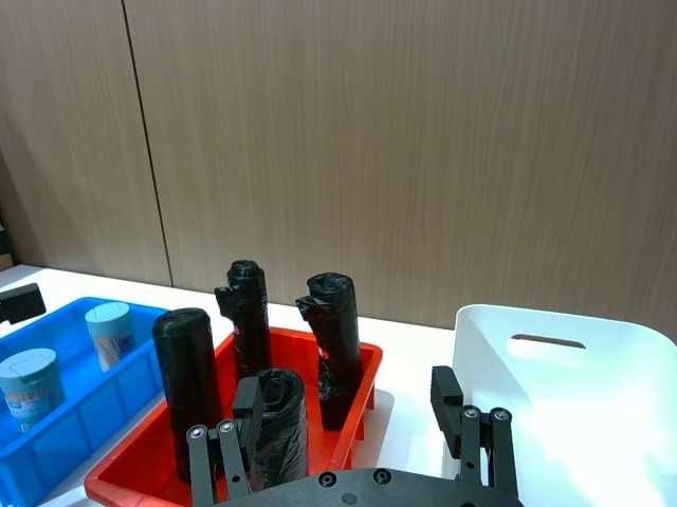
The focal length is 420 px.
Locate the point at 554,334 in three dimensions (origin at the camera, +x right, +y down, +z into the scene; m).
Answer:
(0.231, 0.085, 0.438)

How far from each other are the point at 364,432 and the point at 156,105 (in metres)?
0.560

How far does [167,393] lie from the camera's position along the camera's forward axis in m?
0.345

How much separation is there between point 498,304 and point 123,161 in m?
0.641

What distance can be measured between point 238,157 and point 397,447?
45.6cm

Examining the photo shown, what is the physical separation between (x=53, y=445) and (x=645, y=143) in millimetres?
684

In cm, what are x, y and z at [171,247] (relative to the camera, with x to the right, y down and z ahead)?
(-28.9, -1.1, 73.1)

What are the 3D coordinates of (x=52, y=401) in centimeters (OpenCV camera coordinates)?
(-28.6, 14.9, 41.6)

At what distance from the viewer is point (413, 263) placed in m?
0.612

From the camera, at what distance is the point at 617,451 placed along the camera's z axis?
15.84 inches

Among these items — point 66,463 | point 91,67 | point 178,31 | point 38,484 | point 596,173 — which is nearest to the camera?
point 38,484

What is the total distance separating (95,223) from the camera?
0.761 metres

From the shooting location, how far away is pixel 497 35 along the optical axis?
18.99 inches

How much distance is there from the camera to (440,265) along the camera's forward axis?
0.601m

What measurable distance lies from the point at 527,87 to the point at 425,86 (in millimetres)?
120

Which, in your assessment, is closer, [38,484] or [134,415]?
[38,484]

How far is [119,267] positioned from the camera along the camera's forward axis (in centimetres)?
78.5

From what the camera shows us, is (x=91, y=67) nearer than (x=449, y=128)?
No

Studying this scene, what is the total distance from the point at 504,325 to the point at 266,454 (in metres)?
0.308

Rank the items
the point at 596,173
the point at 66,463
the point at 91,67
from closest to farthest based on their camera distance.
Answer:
the point at 66,463 < the point at 596,173 < the point at 91,67

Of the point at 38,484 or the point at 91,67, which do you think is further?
the point at 91,67

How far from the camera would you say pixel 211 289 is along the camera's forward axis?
2.419ft

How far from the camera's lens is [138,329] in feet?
1.751
